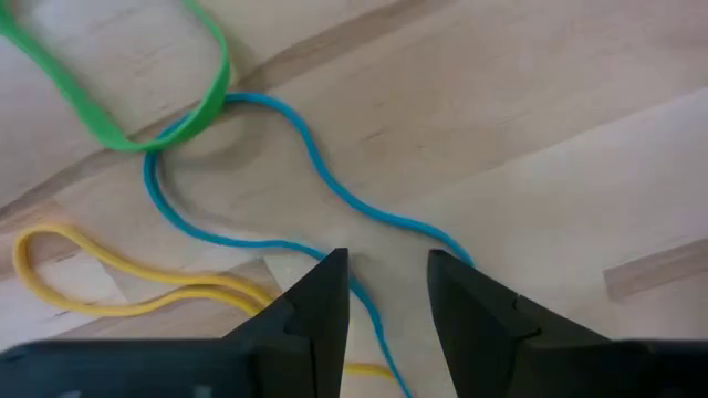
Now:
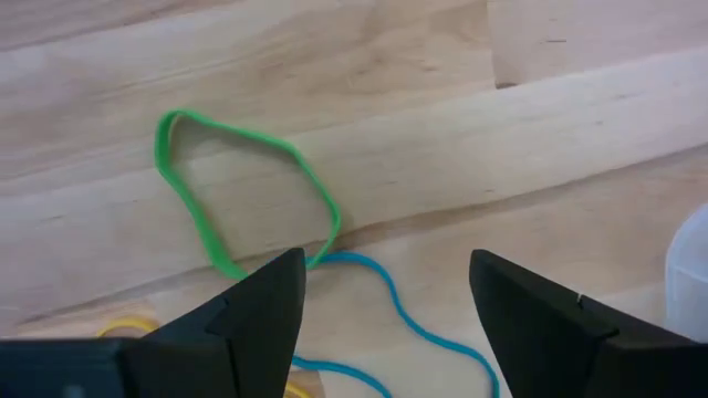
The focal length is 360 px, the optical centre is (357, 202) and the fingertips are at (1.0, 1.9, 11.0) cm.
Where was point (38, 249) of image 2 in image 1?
out of view
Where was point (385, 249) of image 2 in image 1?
[300, 86]
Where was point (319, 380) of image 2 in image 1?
[270, 274]
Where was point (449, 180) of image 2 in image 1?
out of view
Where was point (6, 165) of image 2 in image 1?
out of view
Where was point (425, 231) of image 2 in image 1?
[348, 52]
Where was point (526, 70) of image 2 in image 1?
out of view
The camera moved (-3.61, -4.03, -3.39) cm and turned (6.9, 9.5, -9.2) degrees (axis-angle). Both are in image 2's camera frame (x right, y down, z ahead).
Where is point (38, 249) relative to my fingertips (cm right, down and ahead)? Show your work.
In image 1: out of view, so can't triangulate
Depth ≈ 12.2 cm
Right of the camera ≈ -11.0 cm
Down from the camera ≈ 1.6 cm
Offset = (right, down, depth) − fingertips = (-11.0, 1.6, 12.2) − (1.0, 1.9, 11.0) = (-12.0, -0.3, 1.2) cm
Between the fingers? no
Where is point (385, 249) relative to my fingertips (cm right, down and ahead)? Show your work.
In image 1: (300, 86)
Lens distortion: small
With the camera's turn undone = (300, 86) rotated by (-6.9, -9.5, 9.2) degrees = (256, 117)
Shift in y = 117 − 249 = -132 px
Pixels from centre = 117 − 202 = -85 px
Depth = (focal length × move down − pixels from centre × move ahead) ÷ shift = (360 × (-4.03) − (-85) × (-3.39)) ÷ (-132) = (-1450.8 − 288.15) ÷ (-132) = -1738.95 ÷ (-132) = 13.2 cm
Right of the camera = (x − centre x) × depth ÷ focal length = (385 − 357) × 13.2 ÷ 360 = 1.0 cm
Down from the camera = (y − centre y) × depth ÷ focal length = (249 − 202) × 13.2 ÷ 360 = 1.7 cm
Offset = (right, down, depth) − fingertips = (1.0, 1.7, 13.2) − (1.0, 1.9, 11.0) = (0.0, -0.2, 2.2) cm
Between the fingers? no
